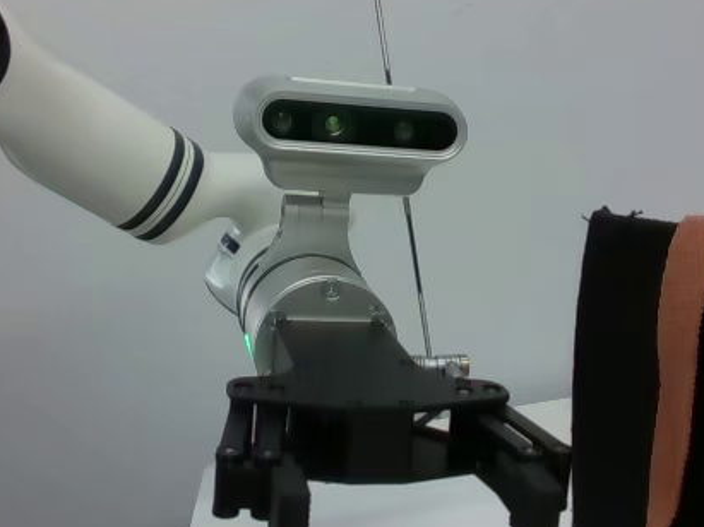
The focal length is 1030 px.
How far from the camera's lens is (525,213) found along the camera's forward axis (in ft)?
2.796

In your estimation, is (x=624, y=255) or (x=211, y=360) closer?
(x=624, y=255)

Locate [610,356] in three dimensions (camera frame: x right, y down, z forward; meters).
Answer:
(0.100, 0.036, 0.399)

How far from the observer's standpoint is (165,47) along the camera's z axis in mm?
821

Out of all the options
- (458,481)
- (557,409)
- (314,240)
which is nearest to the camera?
(314,240)

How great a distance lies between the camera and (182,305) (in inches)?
34.07

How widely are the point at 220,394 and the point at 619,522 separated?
52.6 cm

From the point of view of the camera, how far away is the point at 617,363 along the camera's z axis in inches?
15.56

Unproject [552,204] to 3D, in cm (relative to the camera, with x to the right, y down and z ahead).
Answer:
(16.6, -4.9, 85.3)

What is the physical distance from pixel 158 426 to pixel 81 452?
0.068 metres

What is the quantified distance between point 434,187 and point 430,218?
2.5 cm

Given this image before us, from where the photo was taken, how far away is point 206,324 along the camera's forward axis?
868 millimetres

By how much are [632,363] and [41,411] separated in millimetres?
620

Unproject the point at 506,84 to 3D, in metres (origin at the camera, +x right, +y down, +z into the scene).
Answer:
(0.125, -0.145, 0.836)

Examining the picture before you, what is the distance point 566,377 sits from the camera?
87.5cm

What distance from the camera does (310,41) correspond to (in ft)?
2.703

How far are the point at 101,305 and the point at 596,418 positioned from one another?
54.7 cm

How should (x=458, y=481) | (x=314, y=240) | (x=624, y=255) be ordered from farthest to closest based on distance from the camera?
1. (x=458, y=481)
2. (x=314, y=240)
3. (x=624, y=255)

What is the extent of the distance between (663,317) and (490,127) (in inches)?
19.50

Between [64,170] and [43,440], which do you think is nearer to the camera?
[64,170]

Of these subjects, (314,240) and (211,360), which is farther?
(211,360)

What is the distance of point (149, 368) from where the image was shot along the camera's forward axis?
0.875 metres

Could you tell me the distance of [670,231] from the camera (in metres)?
0.368
